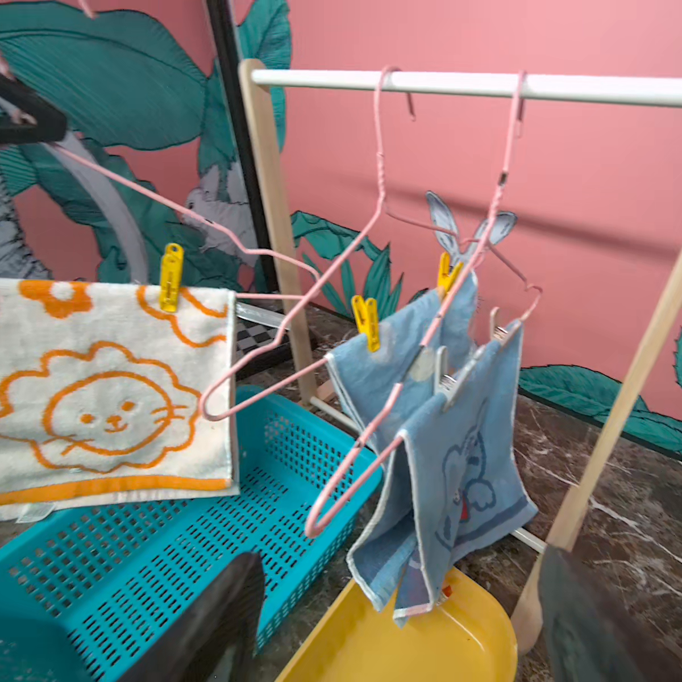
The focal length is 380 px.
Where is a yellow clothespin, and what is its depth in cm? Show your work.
Location: (364, 308)
Edges: (363, 299), (370, 351)
Size in the image = sqrt((370 - 363)^2 + (351 - 299)^2) = 52 px
True size ≈ 5.0 cm
Depth = focal length * true size / size in the image = 380 * 5.0 / 52 = 36.5 cm
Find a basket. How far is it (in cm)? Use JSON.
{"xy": [65, 604], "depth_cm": 41.1}
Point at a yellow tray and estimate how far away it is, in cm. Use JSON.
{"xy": [458, 643], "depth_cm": 39.5}
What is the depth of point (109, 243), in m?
0.70
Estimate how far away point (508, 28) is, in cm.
49.9
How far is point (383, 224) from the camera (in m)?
0.76
